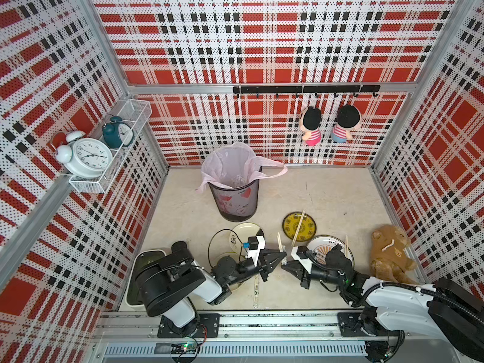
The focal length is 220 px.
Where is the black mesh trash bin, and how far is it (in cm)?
(234, 204), 88.8 cm
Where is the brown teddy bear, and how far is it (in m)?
(389, 261), 0.796 m
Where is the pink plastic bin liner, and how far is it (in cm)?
(236, 164), 96.0 cm
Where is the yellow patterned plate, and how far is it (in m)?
(307, 230), 0.982 m
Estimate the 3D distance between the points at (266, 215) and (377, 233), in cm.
46.6
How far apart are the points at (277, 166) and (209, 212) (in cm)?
41.9
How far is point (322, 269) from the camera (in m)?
0.694
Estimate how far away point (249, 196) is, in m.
0.880
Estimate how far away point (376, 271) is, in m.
0.792
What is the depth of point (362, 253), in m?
0.913
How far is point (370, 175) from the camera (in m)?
1.203
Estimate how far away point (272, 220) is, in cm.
101.8
